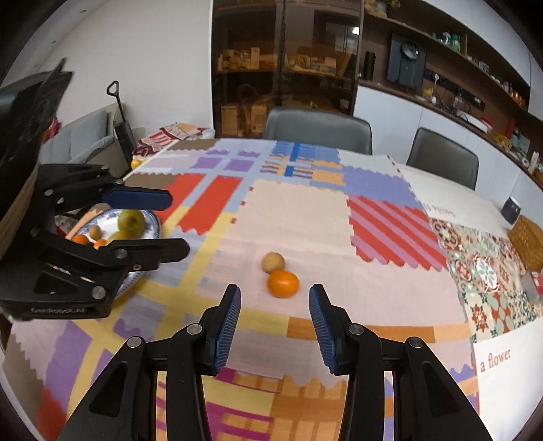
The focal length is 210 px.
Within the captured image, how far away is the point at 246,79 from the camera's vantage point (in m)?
1.048

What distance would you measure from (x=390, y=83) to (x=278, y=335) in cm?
159.4

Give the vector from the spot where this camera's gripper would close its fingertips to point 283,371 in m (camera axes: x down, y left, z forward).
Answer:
(0.097, -0.007, 0.043)

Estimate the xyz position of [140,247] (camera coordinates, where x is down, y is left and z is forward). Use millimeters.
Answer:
(8, 80, 106)

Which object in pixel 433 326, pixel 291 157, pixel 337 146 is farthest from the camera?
pixel 337 146

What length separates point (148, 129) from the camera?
1536 mm

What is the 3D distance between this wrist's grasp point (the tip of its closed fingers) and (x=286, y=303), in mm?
108

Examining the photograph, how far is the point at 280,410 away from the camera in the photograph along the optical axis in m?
0.142

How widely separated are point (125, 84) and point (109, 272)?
221.6cm

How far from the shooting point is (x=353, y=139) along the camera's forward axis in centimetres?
61.2

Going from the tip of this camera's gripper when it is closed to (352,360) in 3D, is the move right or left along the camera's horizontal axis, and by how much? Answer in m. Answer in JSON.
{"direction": "right", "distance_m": 0.028}

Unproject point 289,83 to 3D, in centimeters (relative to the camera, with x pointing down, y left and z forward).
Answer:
(-90.0, -8.9, 101.6)

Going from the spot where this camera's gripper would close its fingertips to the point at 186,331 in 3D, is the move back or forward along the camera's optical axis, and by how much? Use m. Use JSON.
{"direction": "back", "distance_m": 0.056}

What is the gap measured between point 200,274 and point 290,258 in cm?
11.9

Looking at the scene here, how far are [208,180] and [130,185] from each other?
0.695 feet

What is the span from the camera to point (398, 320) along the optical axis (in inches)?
8.24

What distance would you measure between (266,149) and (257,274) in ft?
1.383

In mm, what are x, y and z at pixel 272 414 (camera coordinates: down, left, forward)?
(165, 2, 139)

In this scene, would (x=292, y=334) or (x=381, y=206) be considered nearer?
(x=292, y=334)

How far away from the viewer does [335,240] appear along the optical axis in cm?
30.5

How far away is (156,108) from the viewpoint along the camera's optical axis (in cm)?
138.1

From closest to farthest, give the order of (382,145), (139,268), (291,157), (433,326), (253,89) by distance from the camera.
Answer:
(139,268), (433,326), (291,157), (382,145), (253,89)

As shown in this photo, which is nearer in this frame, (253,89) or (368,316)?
(368,316)

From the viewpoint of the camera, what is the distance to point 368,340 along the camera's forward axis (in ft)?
0.227

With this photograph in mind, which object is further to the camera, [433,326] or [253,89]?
[253,89]

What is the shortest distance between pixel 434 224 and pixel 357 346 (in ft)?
1.393

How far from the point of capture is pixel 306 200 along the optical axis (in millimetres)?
378
